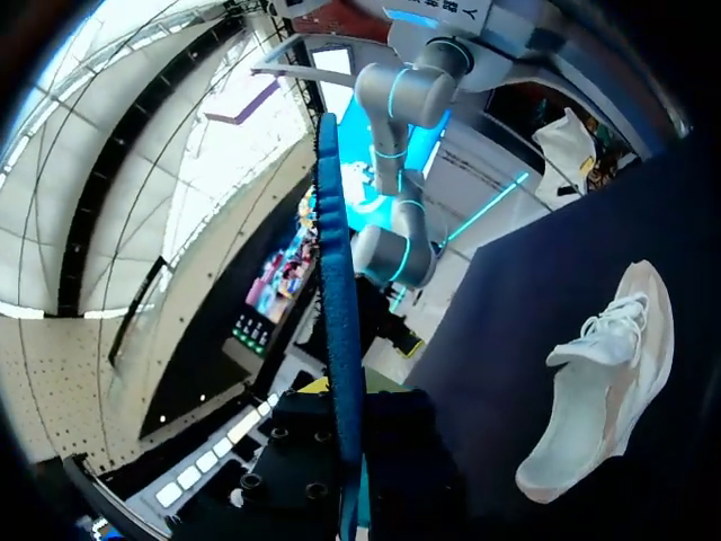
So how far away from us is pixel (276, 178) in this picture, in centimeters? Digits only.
531.2

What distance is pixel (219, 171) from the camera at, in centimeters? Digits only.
417.6

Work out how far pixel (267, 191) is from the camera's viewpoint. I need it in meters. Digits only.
5.308

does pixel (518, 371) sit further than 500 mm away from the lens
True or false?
false

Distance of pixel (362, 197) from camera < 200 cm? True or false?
true

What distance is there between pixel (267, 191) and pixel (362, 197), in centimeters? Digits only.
464.2

